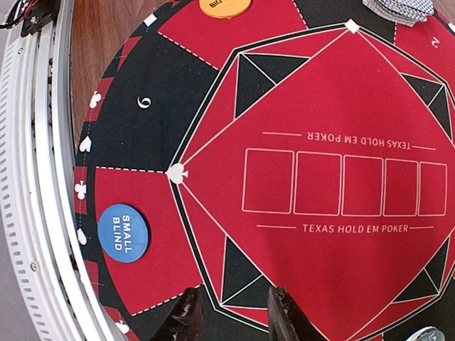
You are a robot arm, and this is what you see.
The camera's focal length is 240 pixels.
[request] sideways move needed to align with the metal rail located at (35, 213), in centimetres? Just the number. Count left as positive.
[reply] +20.4
[request] Along the viewing direction, how far away is the metal rail located at (35, 213), in centimetres? Just the number.
[reply] 19.2
